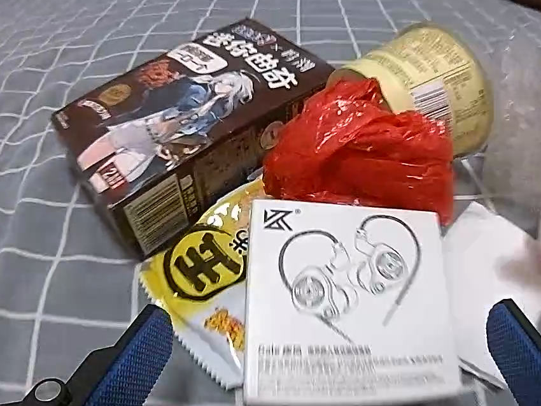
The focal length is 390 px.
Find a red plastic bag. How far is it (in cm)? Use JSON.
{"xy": [347, 150], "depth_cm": 15.0}
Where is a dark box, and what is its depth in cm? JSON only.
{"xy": [159, 141], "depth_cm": 16.9}
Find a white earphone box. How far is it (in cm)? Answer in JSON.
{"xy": [347, 289], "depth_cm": 12.5}
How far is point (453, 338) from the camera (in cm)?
12.2
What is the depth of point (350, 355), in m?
0.11
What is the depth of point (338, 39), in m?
0.34
